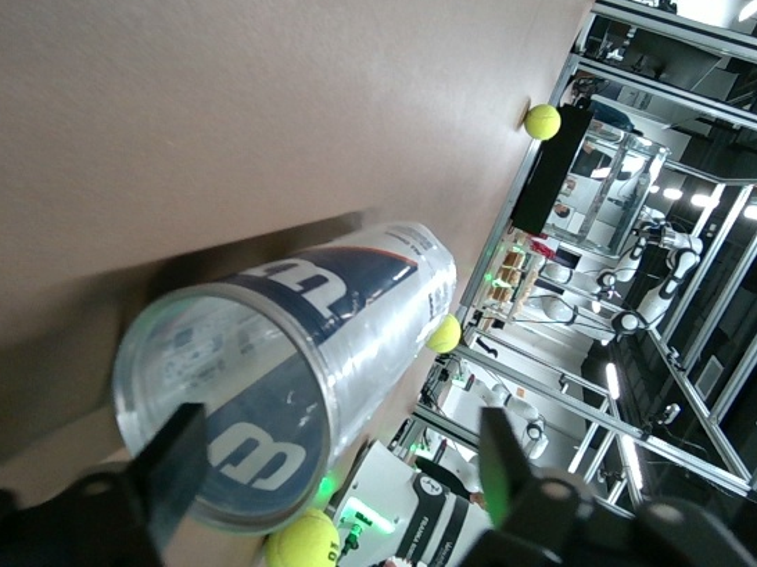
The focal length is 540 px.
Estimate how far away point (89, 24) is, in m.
0.11
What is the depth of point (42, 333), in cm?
13.5
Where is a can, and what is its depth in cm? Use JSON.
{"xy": [251, 359], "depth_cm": 19.7}
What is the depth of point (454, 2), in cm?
33.1
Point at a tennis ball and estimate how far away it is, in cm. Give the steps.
Location: (307, 542)
Endpoints: (269, 537), (337, 537)
Size in the image = 337 − 269 = 68 px
Real size ≈ 6.0 cm
Depth = focal length × real size / size in the image = 540 × 6.0 / 68 = 47.6 cm
